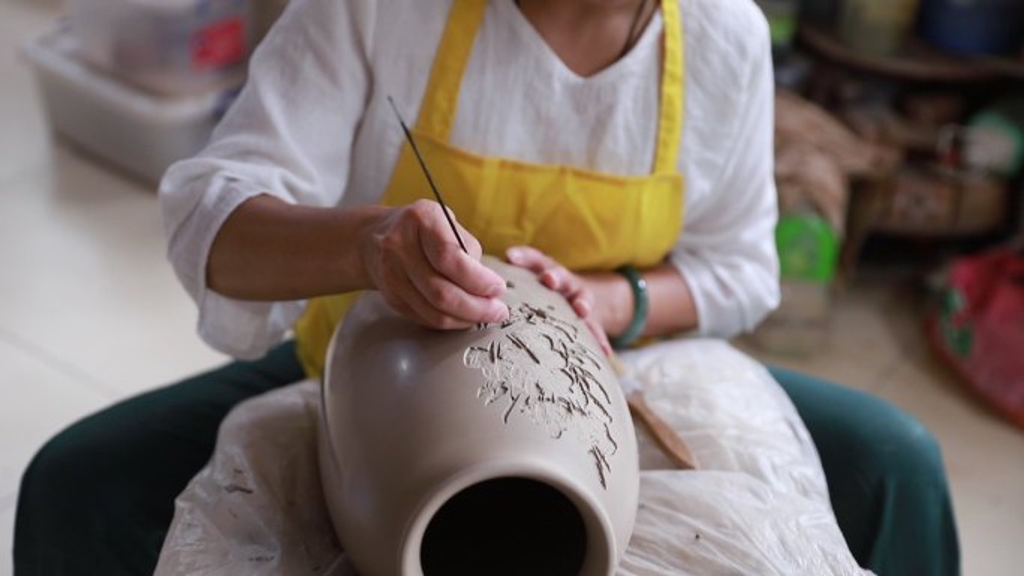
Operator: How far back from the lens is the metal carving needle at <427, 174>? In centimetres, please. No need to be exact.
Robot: 151 centimetres.
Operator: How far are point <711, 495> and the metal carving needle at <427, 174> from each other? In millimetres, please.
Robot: 356 millimetres.
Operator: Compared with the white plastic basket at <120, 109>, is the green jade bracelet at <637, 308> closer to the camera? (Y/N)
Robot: Y.
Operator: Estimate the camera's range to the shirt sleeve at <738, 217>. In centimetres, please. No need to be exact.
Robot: 184 centimetres.
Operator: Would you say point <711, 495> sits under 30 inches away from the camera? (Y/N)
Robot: N.
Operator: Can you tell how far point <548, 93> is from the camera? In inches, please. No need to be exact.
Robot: 67 inches.
